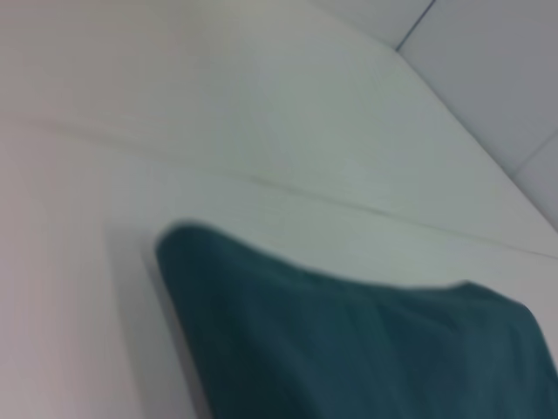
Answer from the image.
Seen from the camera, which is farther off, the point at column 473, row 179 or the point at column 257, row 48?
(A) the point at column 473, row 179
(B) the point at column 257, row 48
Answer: A
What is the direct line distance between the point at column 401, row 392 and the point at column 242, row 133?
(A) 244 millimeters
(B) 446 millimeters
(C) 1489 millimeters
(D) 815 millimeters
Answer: A
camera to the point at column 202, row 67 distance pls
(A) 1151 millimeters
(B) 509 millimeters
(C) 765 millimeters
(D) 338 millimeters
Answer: B
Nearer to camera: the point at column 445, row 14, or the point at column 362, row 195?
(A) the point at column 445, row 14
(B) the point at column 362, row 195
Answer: B
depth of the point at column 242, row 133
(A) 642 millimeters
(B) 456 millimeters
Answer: B
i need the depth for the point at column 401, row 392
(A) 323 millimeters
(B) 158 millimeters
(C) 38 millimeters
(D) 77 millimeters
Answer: A
